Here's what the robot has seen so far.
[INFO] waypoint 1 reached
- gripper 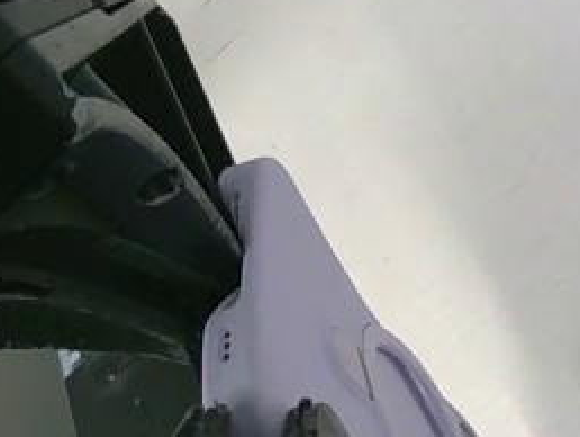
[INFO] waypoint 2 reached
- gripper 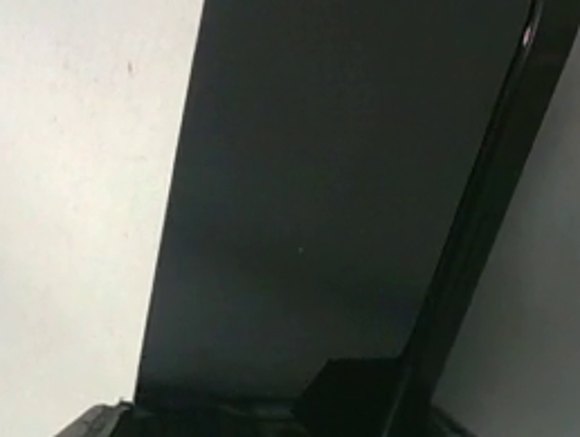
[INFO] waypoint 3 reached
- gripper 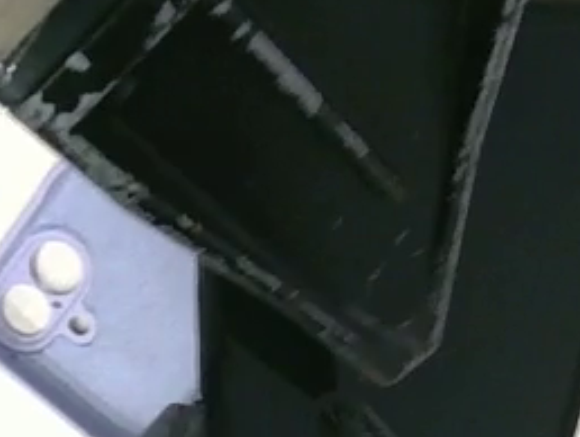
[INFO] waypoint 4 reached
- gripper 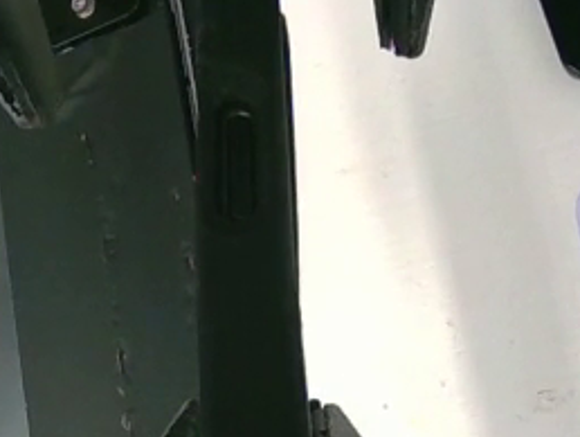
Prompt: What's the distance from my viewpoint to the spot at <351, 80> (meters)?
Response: Approx. 0.437 m

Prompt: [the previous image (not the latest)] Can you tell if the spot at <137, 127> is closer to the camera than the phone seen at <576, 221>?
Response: Yes

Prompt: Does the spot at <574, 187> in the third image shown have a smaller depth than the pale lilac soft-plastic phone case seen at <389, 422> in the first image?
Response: Yes

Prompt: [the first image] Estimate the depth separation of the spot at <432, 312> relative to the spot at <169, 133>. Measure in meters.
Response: Approx. 0.204 m

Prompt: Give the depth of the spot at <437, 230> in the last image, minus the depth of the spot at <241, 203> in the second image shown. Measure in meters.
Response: 0.257 m

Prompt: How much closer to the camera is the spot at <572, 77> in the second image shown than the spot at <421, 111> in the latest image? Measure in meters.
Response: 0.301 m

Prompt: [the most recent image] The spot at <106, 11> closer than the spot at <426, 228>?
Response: No

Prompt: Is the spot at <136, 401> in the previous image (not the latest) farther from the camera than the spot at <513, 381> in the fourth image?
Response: No

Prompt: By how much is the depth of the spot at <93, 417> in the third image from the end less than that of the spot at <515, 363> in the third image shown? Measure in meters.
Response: 0.030 m

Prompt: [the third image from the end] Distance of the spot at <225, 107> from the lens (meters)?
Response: Approx. 0.149 m

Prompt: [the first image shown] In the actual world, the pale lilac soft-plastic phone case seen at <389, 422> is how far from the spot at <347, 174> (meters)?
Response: Approx. 0.248 m

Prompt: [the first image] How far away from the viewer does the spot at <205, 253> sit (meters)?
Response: Approx. 0.162 m

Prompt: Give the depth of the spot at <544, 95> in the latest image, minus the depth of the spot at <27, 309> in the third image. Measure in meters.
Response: 0.132 m

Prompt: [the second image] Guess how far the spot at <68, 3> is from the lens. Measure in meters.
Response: Approx. 0.189 m

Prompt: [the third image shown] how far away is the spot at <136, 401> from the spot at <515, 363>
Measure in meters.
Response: Approx. 0.141 m

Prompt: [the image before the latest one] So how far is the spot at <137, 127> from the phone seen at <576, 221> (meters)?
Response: Approx. 0.083 m

